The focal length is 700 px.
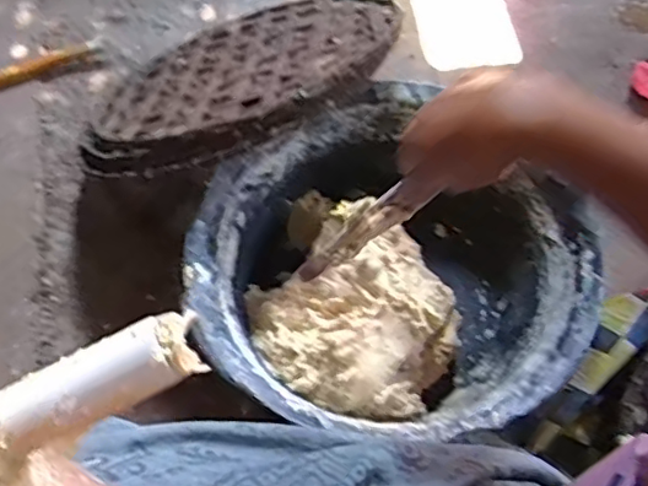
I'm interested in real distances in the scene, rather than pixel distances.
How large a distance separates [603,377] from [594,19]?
62.3 centimetres

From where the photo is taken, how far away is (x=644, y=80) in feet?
3.386

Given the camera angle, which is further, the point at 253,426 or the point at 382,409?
the point at 382,409

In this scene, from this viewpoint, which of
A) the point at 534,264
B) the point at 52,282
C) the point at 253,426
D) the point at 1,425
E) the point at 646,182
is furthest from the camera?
the point at 52,282

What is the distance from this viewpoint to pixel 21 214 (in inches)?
36.49

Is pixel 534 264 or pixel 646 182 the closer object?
pixel 646 182

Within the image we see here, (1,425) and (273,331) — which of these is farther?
(273,331)

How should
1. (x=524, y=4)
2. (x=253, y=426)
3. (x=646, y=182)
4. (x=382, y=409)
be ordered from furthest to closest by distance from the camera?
(x=524, y=4) → (x=382, y=409) → (x=253, y=426) → (x=646, y=182)

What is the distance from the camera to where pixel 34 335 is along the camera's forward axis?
854 millimetres

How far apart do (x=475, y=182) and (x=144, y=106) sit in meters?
0.554

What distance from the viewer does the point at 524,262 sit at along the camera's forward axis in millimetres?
848

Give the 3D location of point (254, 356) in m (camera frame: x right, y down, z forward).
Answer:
(-0.072, 0.119, 0.728)

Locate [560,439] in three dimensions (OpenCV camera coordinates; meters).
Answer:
(0.271, 0.226, 0.798)

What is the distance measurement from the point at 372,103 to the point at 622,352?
15.46 inches

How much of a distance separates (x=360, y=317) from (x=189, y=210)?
0.295 m

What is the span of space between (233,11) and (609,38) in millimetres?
590

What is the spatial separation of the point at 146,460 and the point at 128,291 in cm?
41.7

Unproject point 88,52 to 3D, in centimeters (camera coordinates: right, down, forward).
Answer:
(-35.5, -28.8, 105.3)

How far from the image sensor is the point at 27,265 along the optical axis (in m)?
0.902

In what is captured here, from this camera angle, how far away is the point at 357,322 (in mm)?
752

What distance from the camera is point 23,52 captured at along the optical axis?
1.052 m

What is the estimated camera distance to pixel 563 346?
67.9cm

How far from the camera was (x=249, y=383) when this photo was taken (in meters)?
0.661
